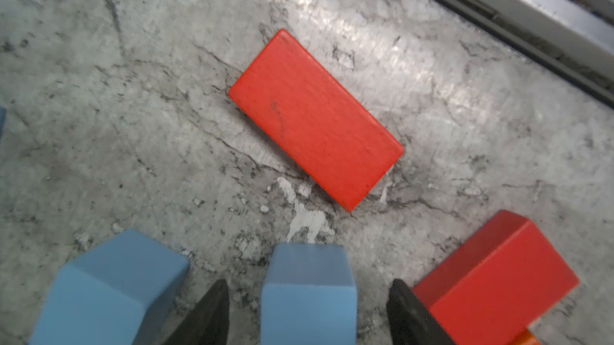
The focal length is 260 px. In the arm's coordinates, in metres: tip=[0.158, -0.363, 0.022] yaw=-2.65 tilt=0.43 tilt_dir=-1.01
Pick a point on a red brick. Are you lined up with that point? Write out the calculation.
Red brick: pixel (497, 282)
Where the gripper would land: (304, 291)
Gap right in the image ≈ 0.067 m
Gap up in the image ≈ 0.005 m
Image right, in the arm's axes = (cos(yaw), sin(yaw)) = (cos(-2.65), sin(-2.65)) = (-0.882, -0.472)
Image up, in the arm's axes = (-sin(yaw), cos(yaw)) = (0.472, -0.882)
Move = gap right × image right + gap up × image up = 0.067 × (-0.882, -0.472) + 0.005 × (0.472, -0.882) = (-0.057, -0.036) m
Target = tip + move = (0.158, -0.363) + (-0.057, -0.036) = (0.101, -0.399) m
Distance to move = √((-0.057)² + (-0.036)²) = 0.067 m
Lined up (within 0.02 m)? 0.067 ≥ 0.02, so no
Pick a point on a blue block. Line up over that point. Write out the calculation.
Blue block: pixel (309, 310)
Where the gripper would land: (304, 291)
Gap right in the image ≈ 0.002 m
Gap up in the image ≈ 0.004 m
Image right, in the arm's axes = (cos(yaw), sin(yaw)) = (cos(-2.65), sin(-2.65)) = (-0.882, -0.472)
Image up, in the arm's axes = (-sin(yaw), cos(yaw)) = (0.472, -0.882)
Move = gap right × image right + gap up × image up = 0.002 × (-0.882, -0.472) + 0.004 × (0.472, -0.882) = (0.000, -0.004) m
Target = tip + move = (0.158, -0.363) + (0.000, -0.004) = (0.158, -0.367) m
Distance to move = √(0.000² + (-0.004)²) = 0.004 m
Lined up already (within 0.02 m)? 0.004 < 0.02, so yes
